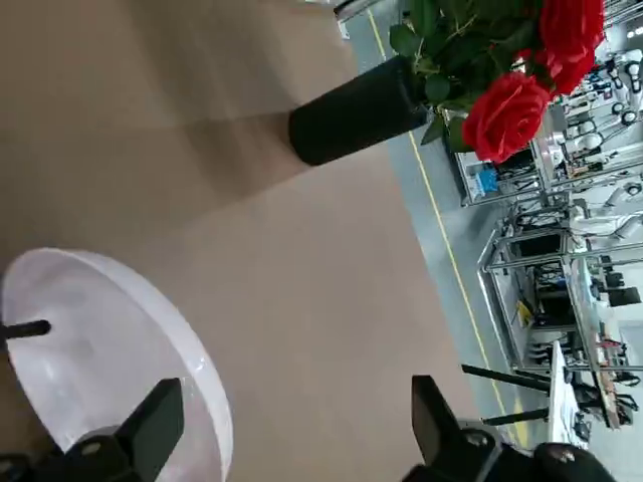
Query: Find the distance between point x=3, y=201 and the black vase located at x=357, y=111. Reply in plain English.
Result: About 0.389 meters, straight-line.
Query: Tell me how far it is between point x=128, y=75 and point x=185, y=293. Reply in plain English.
Result: Around 0.229 meters.
Query: What is the depth value of point x=3, y=201? Reply in plain English.
Result: Somewhere near 0.290 meters.
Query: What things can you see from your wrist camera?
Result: I can see a vase of red roses, a pale round dish, a brown tabletop, my dark gripper fingers, and metal frames and robot arms in the background.
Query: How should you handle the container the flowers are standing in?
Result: Grip it gently around its body and keep it upright so that the flowers don't tip it over.
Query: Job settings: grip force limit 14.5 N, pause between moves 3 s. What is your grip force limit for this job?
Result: 14.5 N
Query: Tell me how far into the scene the black vase located at x=357, y=111 sits, measured from the camera. Reply in plain English.
Result: Approximately 0.513 meters.
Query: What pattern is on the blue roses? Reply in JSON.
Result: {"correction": "The roses are red, not blue", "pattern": "none, they are plain red"}
